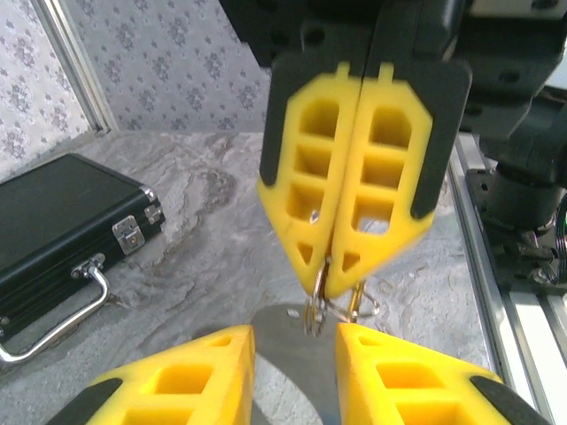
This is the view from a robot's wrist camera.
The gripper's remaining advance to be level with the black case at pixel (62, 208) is 0.273 m.
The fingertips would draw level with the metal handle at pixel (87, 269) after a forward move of 0.220 m.
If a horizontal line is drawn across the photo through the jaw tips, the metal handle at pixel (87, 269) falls above it.
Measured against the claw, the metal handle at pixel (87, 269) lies left.
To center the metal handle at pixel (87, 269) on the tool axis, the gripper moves 0.208 m left and 0.131 m down.
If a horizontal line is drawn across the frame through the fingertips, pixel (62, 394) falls below it.
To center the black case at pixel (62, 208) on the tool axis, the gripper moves 0.253 m left and 0.087 m down.
